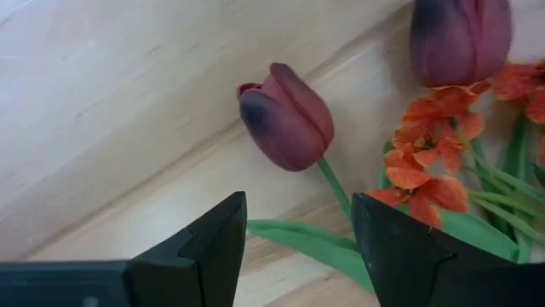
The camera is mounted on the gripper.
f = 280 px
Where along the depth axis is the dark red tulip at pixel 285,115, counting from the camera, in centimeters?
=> 11.2
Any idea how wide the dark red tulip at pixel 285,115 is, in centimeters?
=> 3.4
